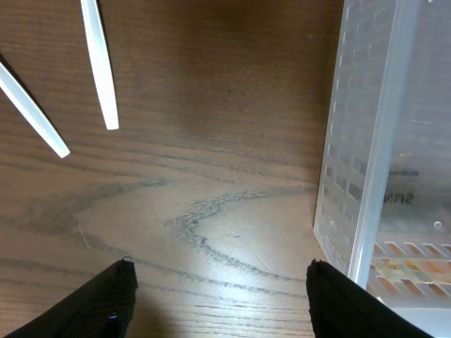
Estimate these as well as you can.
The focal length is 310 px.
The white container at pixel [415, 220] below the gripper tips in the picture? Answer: no
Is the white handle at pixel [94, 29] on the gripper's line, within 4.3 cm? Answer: no
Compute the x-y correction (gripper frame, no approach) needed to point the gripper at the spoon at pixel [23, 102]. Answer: 12.6 cm to the left / 2.5 cm up
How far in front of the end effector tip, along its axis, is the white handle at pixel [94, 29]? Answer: ~13.4 cm
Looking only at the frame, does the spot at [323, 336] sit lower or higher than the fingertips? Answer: lower
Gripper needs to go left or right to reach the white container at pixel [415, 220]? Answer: right
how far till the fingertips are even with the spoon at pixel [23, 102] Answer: ~12.3 cm
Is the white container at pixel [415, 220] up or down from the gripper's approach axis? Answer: down
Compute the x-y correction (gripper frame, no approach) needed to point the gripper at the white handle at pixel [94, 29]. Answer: 7.6 cm to the left / 6.8 cm up
